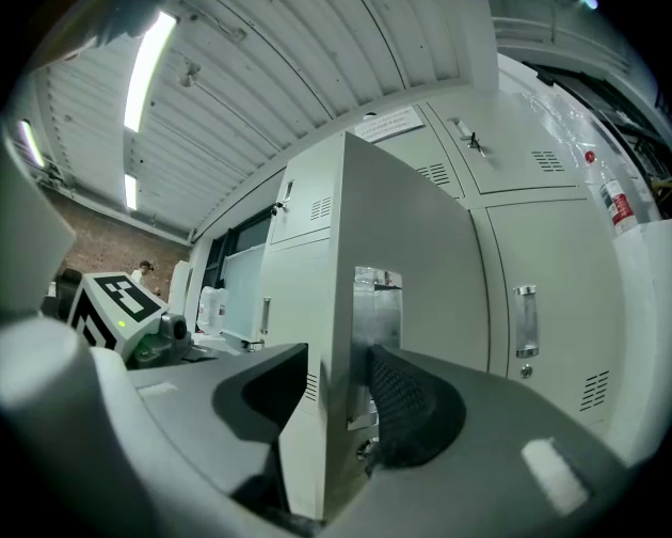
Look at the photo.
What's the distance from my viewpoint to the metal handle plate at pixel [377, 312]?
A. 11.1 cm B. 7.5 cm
A.

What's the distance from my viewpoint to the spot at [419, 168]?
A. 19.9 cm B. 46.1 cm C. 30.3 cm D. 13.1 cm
C.

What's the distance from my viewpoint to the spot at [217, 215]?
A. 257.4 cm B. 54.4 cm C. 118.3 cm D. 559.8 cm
A.

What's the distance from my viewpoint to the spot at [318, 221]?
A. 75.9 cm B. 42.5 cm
B.

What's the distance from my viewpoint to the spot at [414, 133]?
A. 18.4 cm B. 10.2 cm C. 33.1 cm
C.

